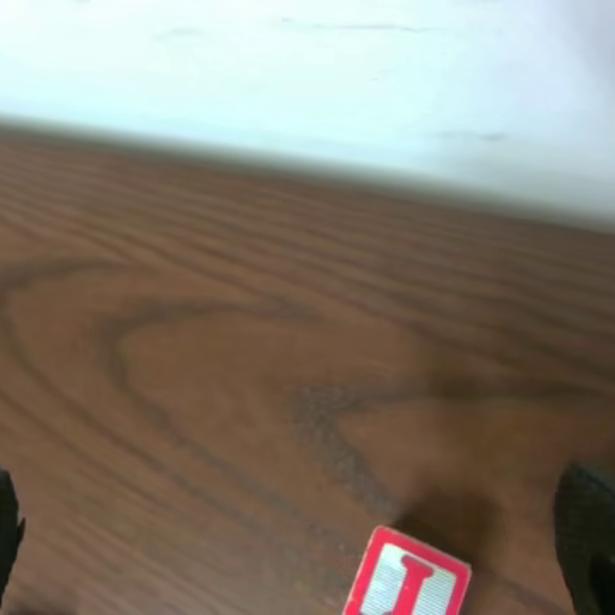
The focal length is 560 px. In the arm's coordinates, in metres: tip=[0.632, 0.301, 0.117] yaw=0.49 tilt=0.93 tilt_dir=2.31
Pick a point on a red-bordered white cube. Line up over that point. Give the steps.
Red-bordered white cube: pixel (412, 579)
Where the gripper would land: (366, 541)
Error right in the picture ≈ 0.013 m
Error up in the picture ≈ -0.010 m
Picture right, in the arm's axes = (cos(yaw), sin(yaw)) = (cos(0.49), sin(0.49)) = (0.882, 0.471)
Picture up, in the arm's axes = (-sin(yaw), cos(yaw)) = (-0.471, 0.882)
Move = error right · picture right + error up · picture up = 0.013 · (0.882, 0.471) + (-0.010) · (-0.471, 0.882) = (0.016, -0.003) m
New position = tip + move = (0.632, 0.301) + (0.016, -0.003) = (0.648, 0.298) m
Distance to move = √(0.016² + (-0.003)²) = 0.016 m
Lined up before the move (within 0.02 m)? 0.016 < 0.02, so yes
